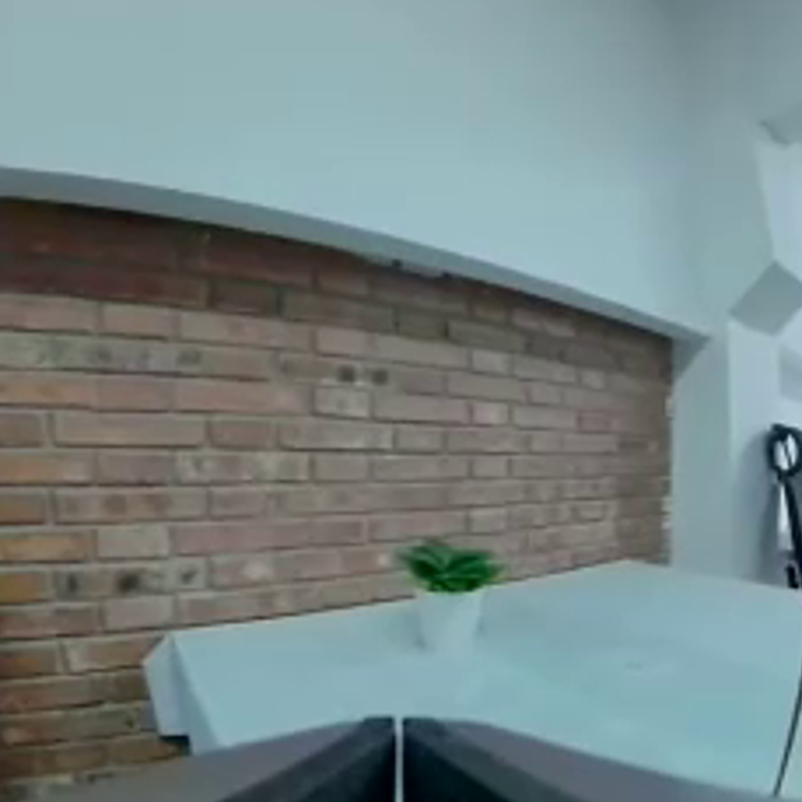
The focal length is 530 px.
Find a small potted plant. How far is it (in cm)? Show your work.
Location: (450, 576)
Opposite edges: (420, 633), (456, 549)
Size in the image = √((456 − 420)² + (633 − 549)²) = 91 px
Real size ≈ 13.8 cm
Distance from the camera = focal length × real size / size in the image = 530 × 13.8 / 91 = 80.4 cm
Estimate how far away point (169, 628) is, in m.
0.790
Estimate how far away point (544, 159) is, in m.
1.071
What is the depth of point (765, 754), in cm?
44.1
